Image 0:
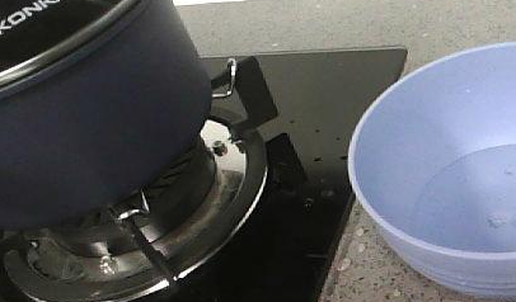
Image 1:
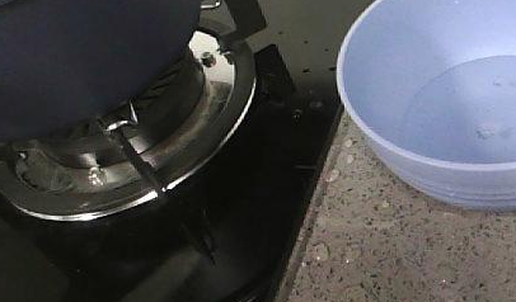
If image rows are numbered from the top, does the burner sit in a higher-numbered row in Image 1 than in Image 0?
no
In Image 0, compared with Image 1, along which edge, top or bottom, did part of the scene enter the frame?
top
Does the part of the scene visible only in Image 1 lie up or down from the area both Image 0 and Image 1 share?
down
